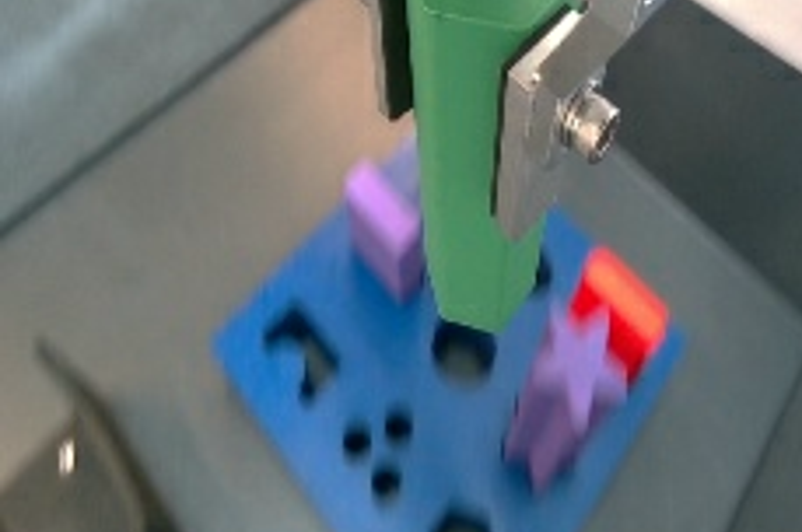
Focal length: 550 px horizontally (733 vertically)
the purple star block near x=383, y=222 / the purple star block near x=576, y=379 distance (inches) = 5.6
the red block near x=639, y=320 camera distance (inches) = 12.6
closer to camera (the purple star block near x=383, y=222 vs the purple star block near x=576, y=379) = purple star block near x=576, y=379
